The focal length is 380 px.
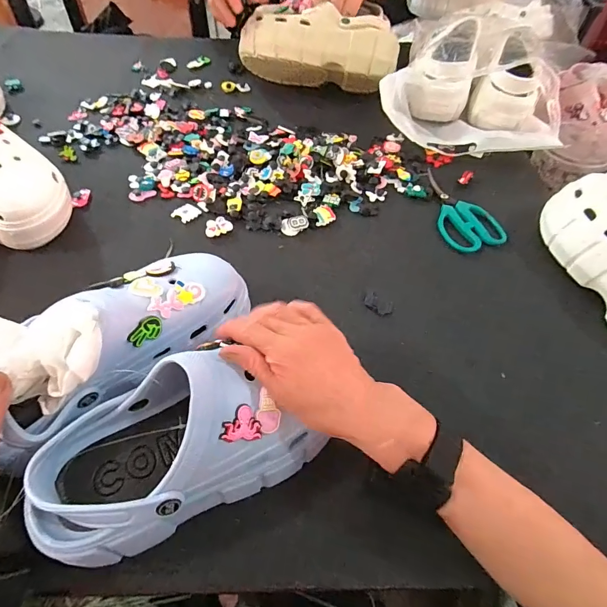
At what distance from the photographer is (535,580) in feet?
0.820

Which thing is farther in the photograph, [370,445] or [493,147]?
[493,147]

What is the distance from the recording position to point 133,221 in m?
0.523

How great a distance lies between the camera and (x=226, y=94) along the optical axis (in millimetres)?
718

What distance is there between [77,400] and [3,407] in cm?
4.5

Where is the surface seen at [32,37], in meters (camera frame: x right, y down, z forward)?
(-0.584, -0.573, 0.829)

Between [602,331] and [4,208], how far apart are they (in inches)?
27.71

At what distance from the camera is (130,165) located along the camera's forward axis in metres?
0.577

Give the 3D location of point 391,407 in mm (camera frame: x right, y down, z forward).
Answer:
(61, 72, 268)

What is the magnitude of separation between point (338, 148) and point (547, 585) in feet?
1.823

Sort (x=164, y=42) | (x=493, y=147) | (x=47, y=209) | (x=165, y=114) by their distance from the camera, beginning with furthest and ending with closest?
(x=164, y=42) → (x=165, y=114) → (x=493, y=147) → (x=47, y=209)

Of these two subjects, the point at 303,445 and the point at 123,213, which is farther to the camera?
the point at 123,213

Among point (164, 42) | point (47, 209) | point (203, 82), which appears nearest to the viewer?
point (47, 209)

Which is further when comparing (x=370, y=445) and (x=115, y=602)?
(x=115, y=602)

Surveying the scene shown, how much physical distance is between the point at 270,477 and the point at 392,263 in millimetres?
304

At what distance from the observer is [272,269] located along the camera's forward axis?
48.2 cm

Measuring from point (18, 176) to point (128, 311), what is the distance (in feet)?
0.936

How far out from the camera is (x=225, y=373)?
0.922 feet

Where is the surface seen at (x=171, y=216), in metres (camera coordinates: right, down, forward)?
(-0.180, -0.118, 0.523)

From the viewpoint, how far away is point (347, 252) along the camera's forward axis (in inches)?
19.66

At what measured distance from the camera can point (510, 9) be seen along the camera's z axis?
3.665 feet

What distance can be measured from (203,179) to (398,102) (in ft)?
1.132

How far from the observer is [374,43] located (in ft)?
2.076
